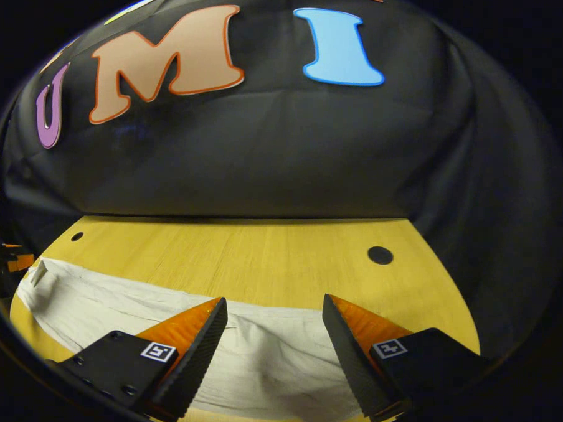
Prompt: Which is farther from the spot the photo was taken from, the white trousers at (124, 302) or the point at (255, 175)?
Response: The point at (255, 175) is the farther one.

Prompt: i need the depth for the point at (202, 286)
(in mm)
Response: 269 mm or so.

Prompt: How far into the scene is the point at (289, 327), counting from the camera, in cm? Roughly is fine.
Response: Estimated at 20 cm.

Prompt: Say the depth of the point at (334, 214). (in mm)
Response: About 420 mm.

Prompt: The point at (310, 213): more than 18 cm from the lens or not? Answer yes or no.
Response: Yes

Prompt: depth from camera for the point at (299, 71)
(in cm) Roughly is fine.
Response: Its depth is about 26 cm.

